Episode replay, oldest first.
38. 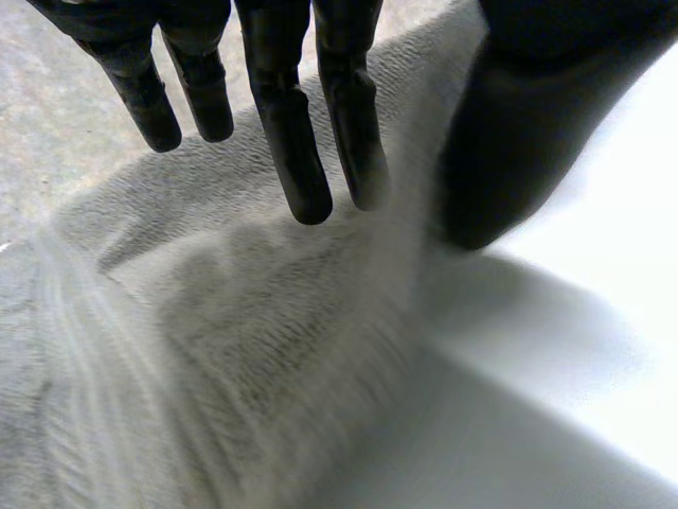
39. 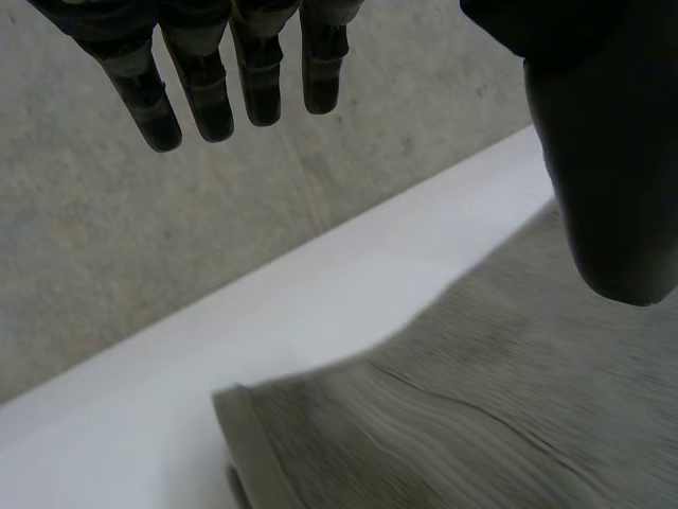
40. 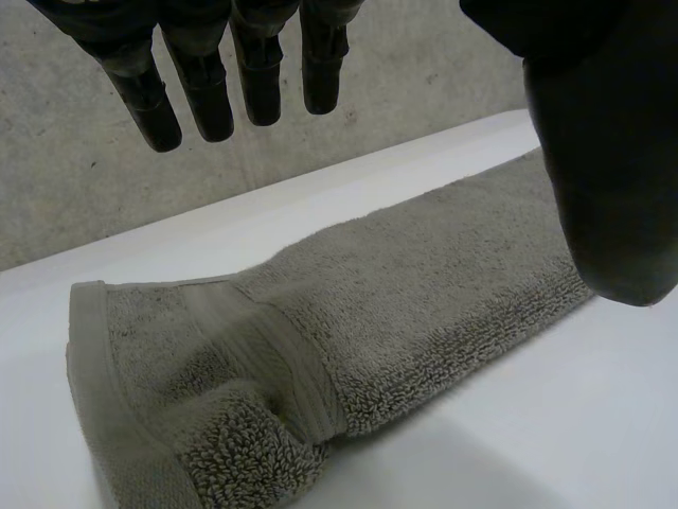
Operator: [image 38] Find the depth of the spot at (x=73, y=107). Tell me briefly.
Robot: Roughly 53 cm.
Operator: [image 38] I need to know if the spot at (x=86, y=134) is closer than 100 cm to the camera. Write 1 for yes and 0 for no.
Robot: 1
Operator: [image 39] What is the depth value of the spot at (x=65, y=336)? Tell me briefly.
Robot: About 51 cm.
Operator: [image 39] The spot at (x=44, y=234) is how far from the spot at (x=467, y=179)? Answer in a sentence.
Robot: I get 59 cm.
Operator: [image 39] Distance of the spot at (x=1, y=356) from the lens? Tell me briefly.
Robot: Estimated at 48 cm.
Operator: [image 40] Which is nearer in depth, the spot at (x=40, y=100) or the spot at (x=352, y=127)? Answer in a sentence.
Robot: It's the spot at (x=40, y=100).
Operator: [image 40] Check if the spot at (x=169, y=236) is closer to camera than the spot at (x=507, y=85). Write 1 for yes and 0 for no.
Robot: 1
